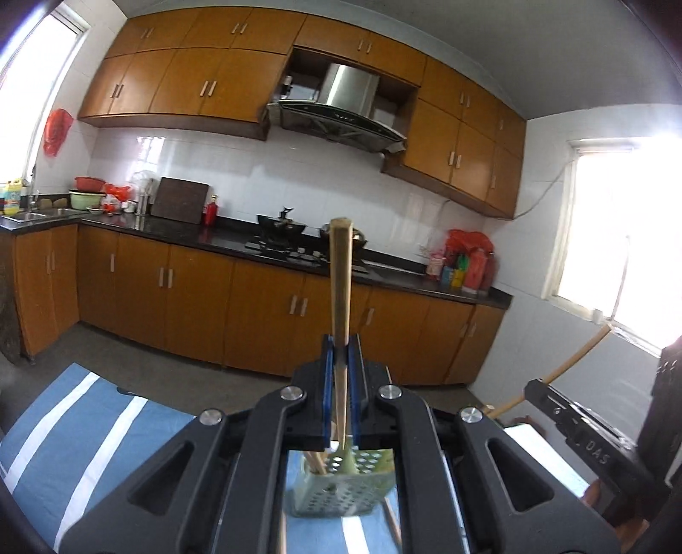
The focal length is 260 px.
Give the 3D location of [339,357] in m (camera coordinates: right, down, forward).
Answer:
(0.000, 0.035, 0.113)

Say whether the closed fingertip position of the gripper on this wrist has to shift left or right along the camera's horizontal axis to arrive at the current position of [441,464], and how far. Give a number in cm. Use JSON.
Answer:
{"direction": "right", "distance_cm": 2.4}

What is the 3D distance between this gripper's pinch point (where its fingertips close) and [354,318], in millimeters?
1379

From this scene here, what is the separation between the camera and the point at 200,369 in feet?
4.505

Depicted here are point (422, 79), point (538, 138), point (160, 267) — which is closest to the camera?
point (160, 267)

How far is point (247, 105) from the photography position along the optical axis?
4.057ft

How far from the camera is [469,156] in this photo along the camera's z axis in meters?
1.598

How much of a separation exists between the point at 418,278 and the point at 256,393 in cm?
135.2

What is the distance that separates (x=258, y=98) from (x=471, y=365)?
7.902 feet

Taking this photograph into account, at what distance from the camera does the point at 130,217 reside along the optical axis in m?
1.298

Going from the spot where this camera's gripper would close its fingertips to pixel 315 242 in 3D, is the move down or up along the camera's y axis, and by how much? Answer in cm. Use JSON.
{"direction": "up", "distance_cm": 27.6}

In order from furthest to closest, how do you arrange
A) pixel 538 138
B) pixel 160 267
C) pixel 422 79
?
pixel 538 138 > pixel 422 79 > pixel 160 267

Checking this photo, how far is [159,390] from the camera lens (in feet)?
3.482

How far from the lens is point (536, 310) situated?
1474 millimetres

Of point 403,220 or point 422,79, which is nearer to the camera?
point 422,79

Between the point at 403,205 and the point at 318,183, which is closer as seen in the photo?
the point at 318,183

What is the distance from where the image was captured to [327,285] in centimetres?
141.0

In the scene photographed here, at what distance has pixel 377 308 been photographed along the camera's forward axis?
4.937 ft

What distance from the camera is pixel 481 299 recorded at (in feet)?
5.636

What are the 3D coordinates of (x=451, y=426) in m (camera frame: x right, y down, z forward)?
(0.035, 0.046, 0.067)

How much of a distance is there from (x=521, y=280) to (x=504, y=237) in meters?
0.438

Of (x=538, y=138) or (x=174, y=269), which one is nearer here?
(x=174, y=269)

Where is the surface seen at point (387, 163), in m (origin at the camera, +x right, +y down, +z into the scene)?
(0.345, -0.849, 1.781)

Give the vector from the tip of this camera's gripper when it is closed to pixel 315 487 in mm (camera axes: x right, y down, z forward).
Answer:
(-29, 208, 101)

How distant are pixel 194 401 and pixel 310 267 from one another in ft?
3.164

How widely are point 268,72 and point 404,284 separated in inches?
62.00

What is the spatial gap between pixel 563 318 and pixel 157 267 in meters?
2.486
